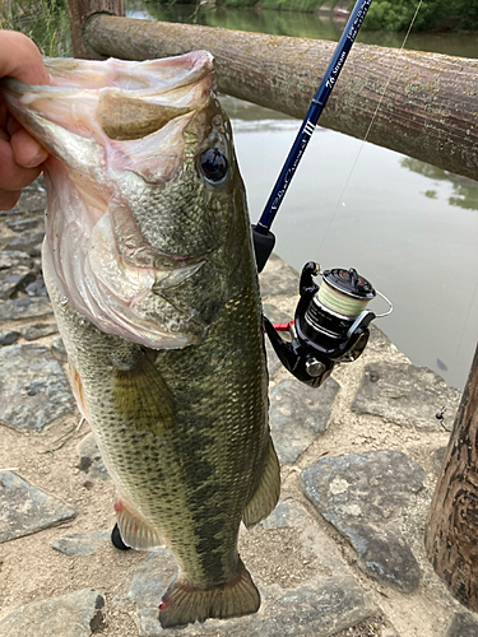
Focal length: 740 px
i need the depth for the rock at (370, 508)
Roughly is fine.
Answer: ~1.2 m.
